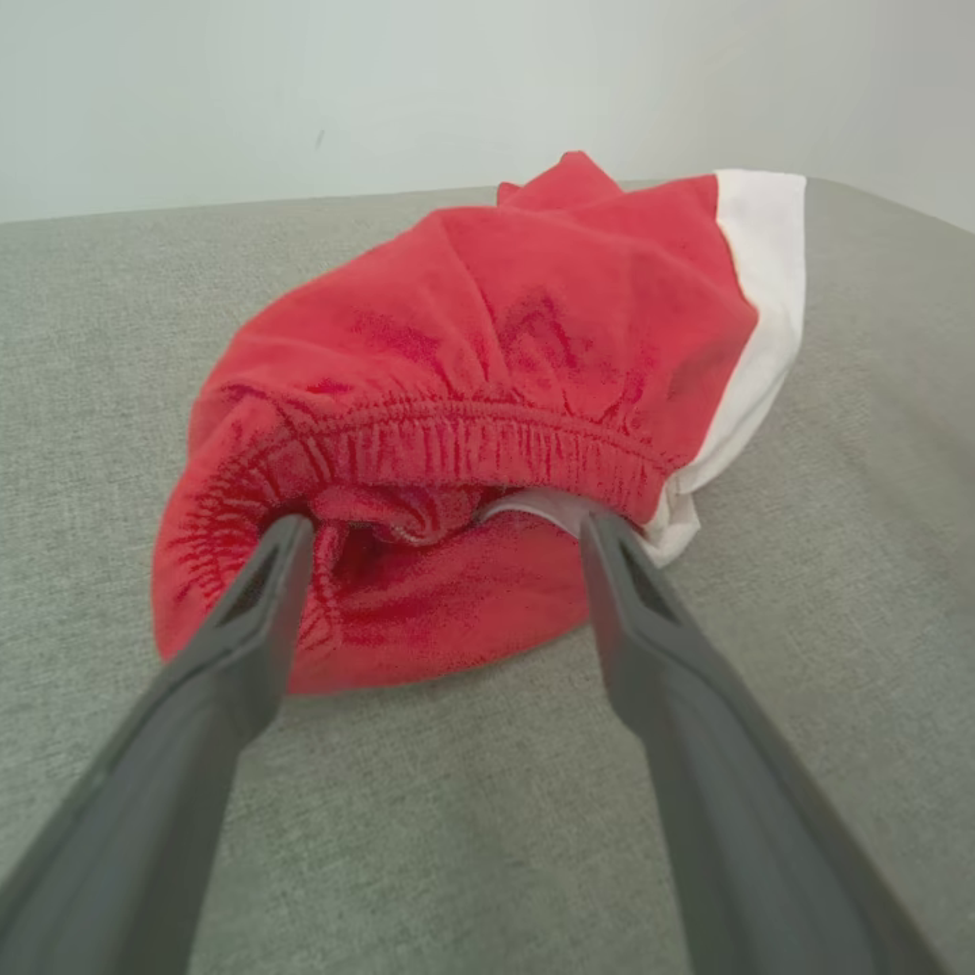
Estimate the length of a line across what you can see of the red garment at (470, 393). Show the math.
Physical size ~ 10.9 cm
Edge pixels: (402, 235), (572, 626)
Size in the image = sqrt((572 - 402)**2 + (626 - 235)**2) = 426 px
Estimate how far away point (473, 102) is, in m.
0.597
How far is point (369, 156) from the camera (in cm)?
59.1
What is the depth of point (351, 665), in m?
0.144
